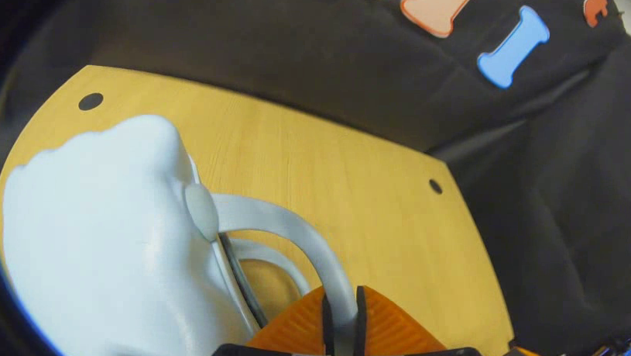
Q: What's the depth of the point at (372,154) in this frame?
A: 0.587 meters
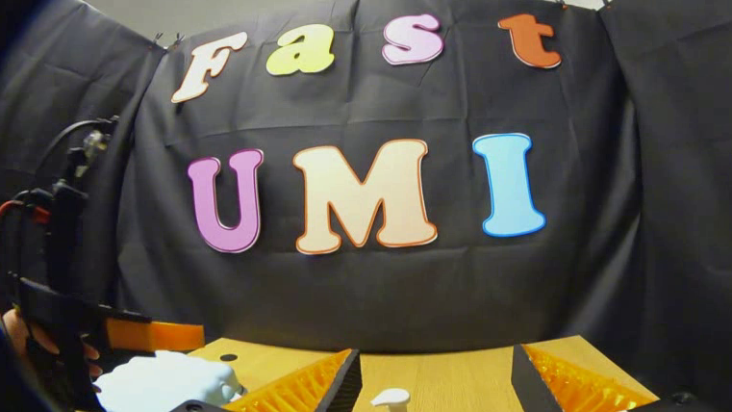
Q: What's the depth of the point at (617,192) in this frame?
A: 0.657 meters
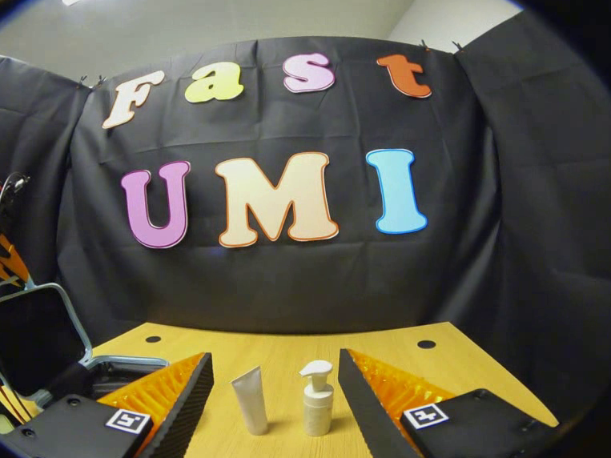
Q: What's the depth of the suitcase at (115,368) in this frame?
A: 0.401 meters
